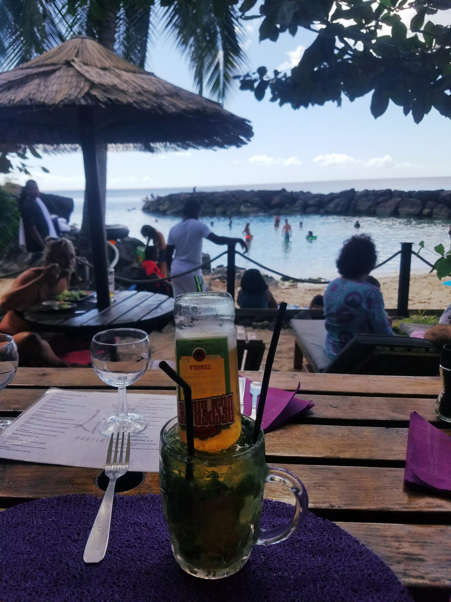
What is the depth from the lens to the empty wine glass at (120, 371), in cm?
67.9
